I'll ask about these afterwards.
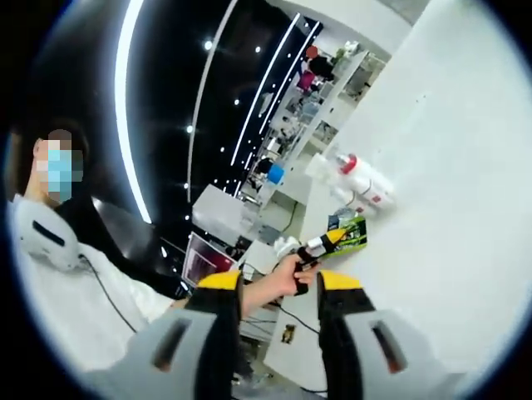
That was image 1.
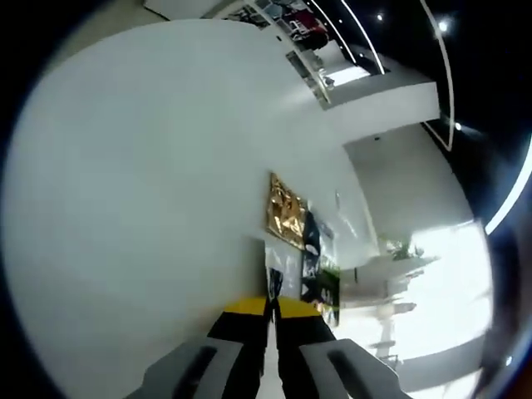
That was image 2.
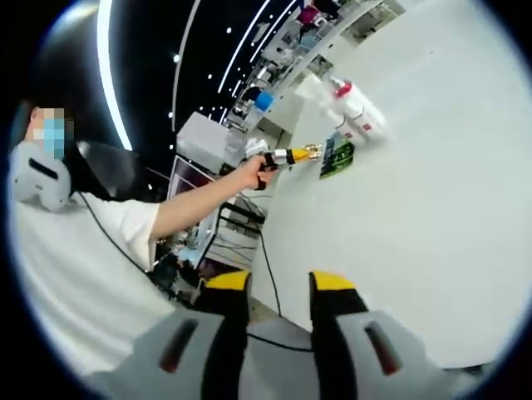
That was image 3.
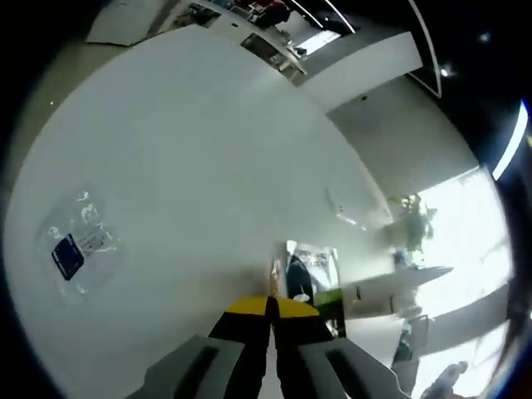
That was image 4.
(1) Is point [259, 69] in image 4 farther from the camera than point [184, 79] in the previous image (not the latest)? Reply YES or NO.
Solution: NO
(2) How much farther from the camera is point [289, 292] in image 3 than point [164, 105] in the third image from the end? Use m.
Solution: 0.25m
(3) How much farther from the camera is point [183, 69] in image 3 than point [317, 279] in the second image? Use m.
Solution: 2.31m
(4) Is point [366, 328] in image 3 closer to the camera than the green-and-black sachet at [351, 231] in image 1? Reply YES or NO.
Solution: YES
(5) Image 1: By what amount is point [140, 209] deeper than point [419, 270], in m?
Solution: 2.01m
